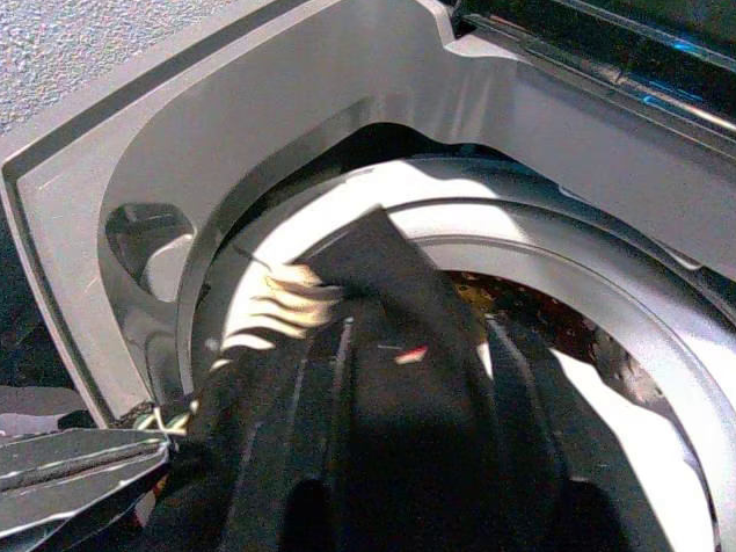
The washer drum at [648, 298] is at a depth of 13.4 inches.
The camera depth at the point at [565, 241] is 14.4 inches.
The point at [699, 412] is at a depth of 12.8 inches.
